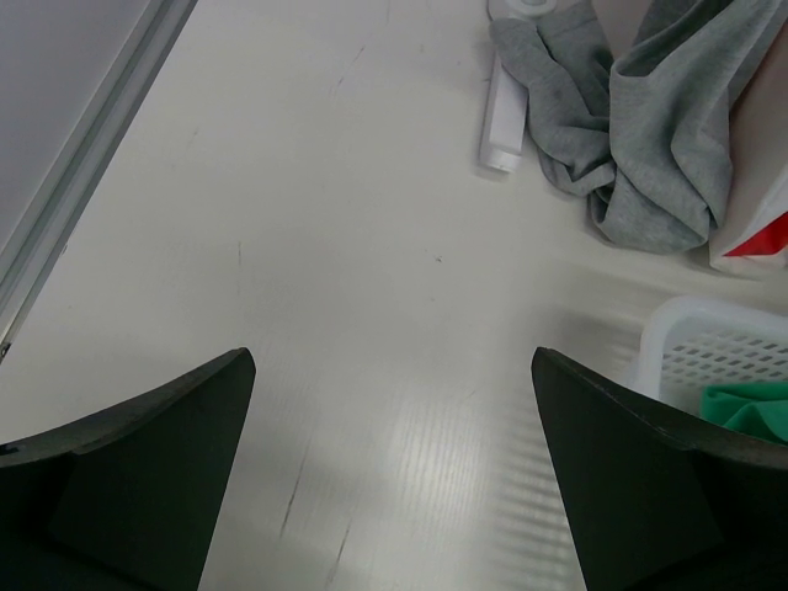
Operator: How far left or right of the fingertips is the basket near (698, 344)? Roughly is fine.
Robot: 197 mm right
Operator: How far is the green fabric near (754, 409) laterally from where the fingertips are? Roughly is fine.
Robot: 239 mm right
Operator: Moving forward 120 mm along where it's aimed, does the hand stay short of the green fabric near (754, 409)? Return a boolean.
Robot: False
Operator: Tell me the along-axis distance from the gripper's tips to the basket near (698, 344). Roughly is fine.
Robot: 95 mm
